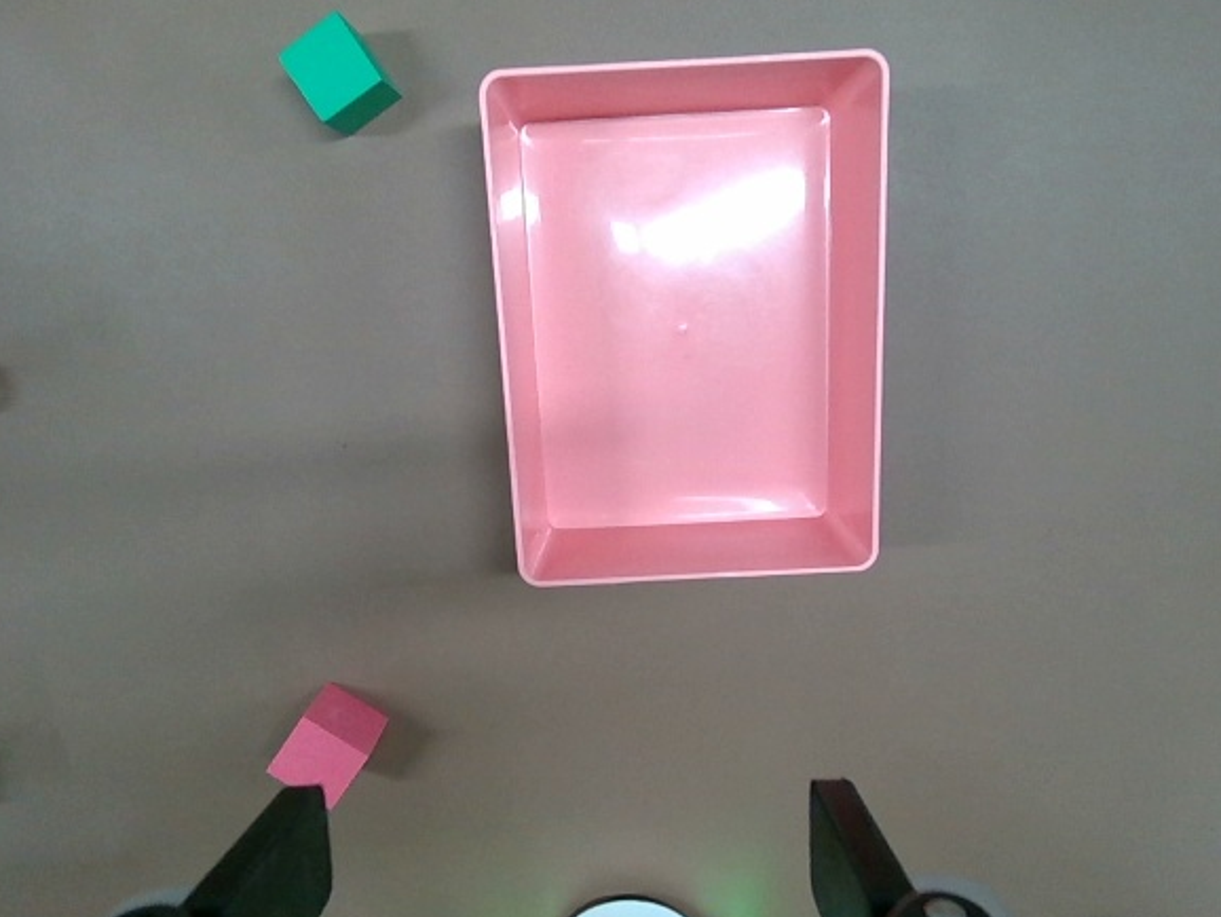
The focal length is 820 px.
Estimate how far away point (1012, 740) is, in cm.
69.2
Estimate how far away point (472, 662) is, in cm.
67.7
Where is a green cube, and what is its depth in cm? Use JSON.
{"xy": [330, 64], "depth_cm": 52.0}
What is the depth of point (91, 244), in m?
0.593
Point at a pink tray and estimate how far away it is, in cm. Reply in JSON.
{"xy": [691, 208], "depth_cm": 58.5}
